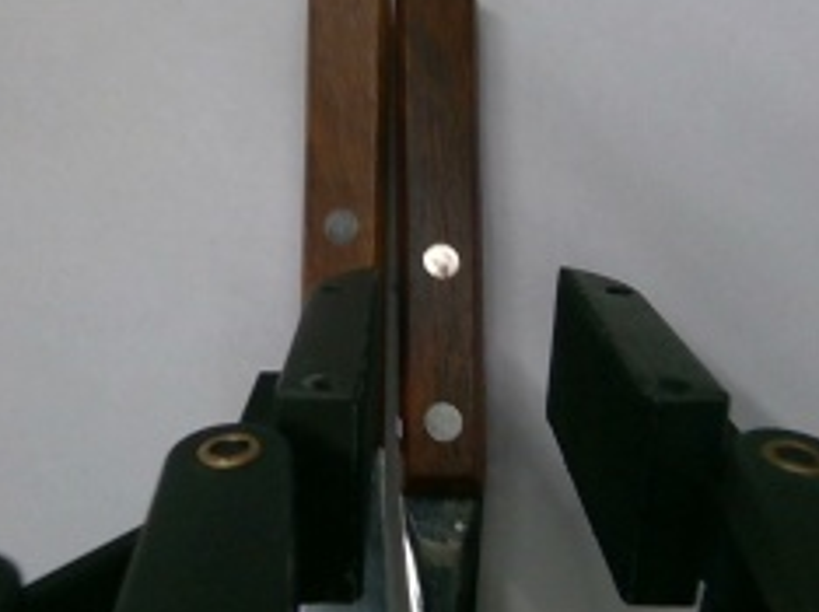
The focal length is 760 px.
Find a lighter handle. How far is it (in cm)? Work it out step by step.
Position in the image: (348, 117)
Edges: (305, 123), (385, 125)
Size in the image = sqrt((385 - 305)**2 + (125 - 123)**2) = 80 px
Physical size ~ 1.5 cm
Distance from the camera = focal length * physical size / size in the image = 760 * 1.5 / 80 = 14.2 cm
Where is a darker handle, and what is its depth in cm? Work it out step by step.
Position in the image: (439, 222)
Edges: (405, 242), (479, 240)
Size in the image = sqrt((479 - 405)**2 + (242 - 240)**2) = 74 px
Physical size ~ 1.2 cm
Distance from the camera = focal length * physical size / size in the image = 760 * 1.2 / 74 = 12.3 cm
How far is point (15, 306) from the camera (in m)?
0.143
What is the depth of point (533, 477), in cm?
12.2
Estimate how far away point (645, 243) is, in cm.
13.3
